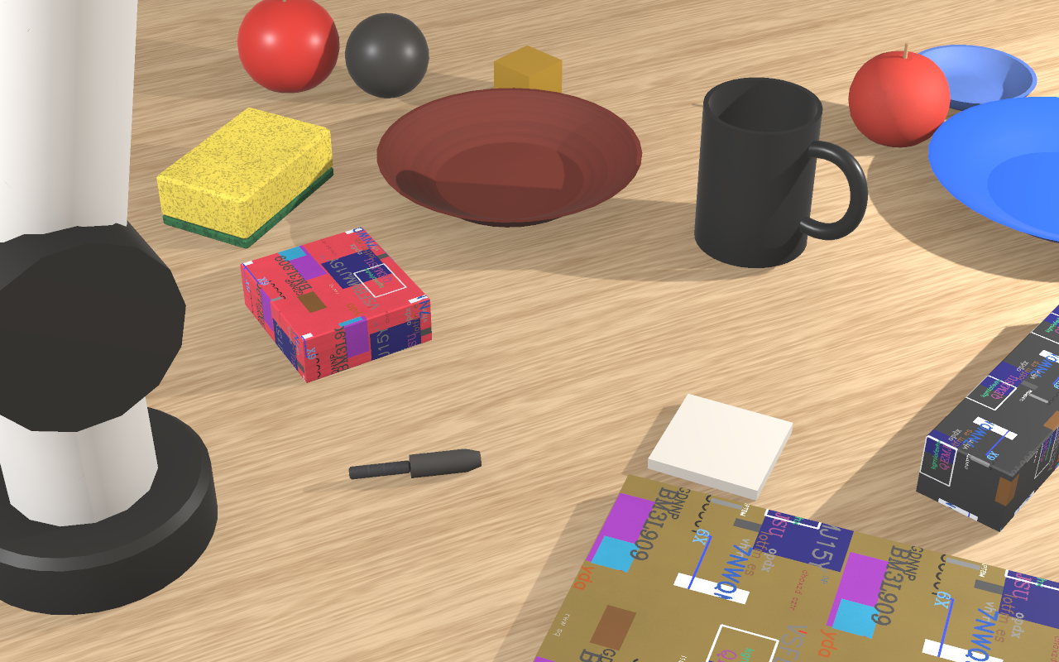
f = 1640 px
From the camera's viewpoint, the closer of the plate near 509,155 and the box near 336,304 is the box.
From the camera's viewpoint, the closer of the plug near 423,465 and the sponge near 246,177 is the plug.
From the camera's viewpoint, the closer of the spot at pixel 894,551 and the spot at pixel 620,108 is the spot at pixel 894,551.
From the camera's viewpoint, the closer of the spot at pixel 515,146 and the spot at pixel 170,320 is the spot at pixel 170,320.
